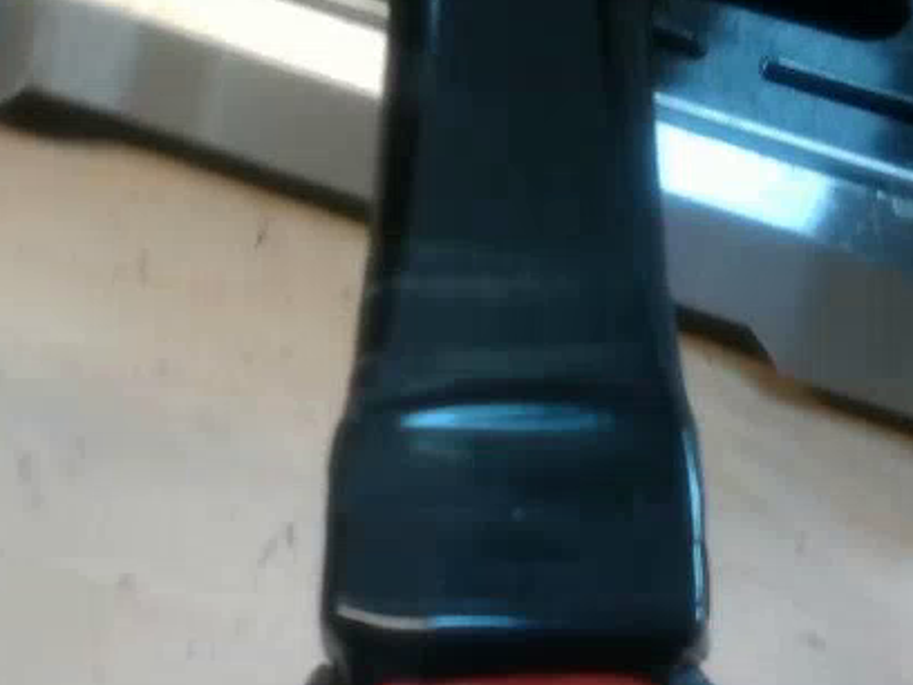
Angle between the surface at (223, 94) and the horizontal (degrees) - 80 degrees
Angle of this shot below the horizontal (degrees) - 62 degrees
